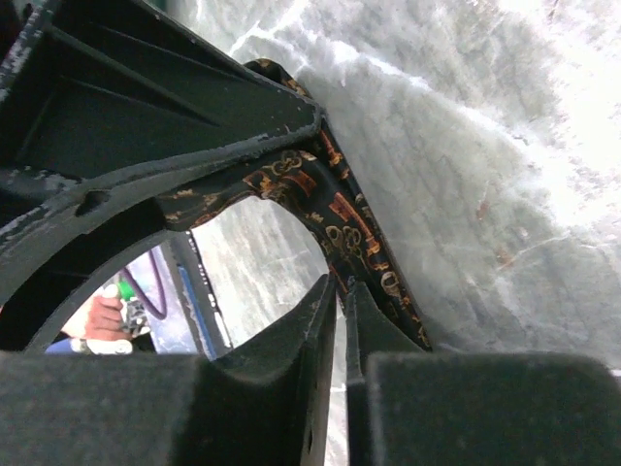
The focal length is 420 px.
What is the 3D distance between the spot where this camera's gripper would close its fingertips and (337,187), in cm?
3.4

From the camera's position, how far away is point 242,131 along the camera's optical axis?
135 millimetres

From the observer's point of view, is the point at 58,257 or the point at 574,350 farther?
the point at 58,257

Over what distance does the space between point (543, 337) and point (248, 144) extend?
100 mm

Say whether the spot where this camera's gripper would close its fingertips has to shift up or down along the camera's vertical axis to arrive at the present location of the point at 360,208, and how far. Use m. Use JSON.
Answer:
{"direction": "up", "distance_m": 0.027}

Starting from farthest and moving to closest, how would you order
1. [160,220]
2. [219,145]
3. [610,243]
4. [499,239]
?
1. [160,220]
2. [219,145]
3. [499,239]
4. [610,243]

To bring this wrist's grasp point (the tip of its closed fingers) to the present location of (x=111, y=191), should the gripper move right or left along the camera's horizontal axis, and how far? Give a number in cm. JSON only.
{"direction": "left", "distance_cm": 6.0}

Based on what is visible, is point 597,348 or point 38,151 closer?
point 597,348

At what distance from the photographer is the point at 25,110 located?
0.363 feet

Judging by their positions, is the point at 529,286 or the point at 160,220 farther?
the point at 160,220

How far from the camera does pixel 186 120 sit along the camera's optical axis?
5.15 inches

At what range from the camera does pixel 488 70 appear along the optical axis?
0.09 metres

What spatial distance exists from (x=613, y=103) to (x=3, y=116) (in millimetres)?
130

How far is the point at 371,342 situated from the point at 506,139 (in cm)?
5.7

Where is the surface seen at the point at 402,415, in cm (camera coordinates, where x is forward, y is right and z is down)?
(3.0, 0.7, 1.3)

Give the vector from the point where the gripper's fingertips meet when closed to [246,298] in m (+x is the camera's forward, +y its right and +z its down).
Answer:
(0.143, -0.053, 0.026)

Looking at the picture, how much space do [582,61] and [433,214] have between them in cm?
5.6

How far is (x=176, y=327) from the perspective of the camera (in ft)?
1.80

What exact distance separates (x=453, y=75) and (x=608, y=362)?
77 mm

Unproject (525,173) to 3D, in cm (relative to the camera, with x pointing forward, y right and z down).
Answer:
(9.3, 5.0, -1.4)

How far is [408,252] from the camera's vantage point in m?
0.14

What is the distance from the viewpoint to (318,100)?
0.16 m

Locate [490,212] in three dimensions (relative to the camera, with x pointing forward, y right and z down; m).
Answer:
(0.104, 0.046, -0.005)

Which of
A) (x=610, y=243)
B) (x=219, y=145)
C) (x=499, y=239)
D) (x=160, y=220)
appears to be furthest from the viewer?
(x=160, y=220)

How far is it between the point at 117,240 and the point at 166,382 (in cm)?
13.2

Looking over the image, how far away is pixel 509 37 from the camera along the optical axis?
0.09m

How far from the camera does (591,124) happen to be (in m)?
0.08
